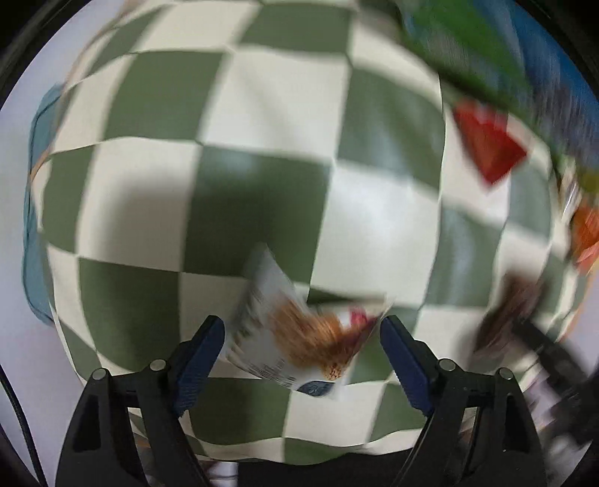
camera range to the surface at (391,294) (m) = 0.118
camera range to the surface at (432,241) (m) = 0.118
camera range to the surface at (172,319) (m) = 0.102
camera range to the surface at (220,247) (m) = 0.104
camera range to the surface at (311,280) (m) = 0.112
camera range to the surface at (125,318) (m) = 0.098
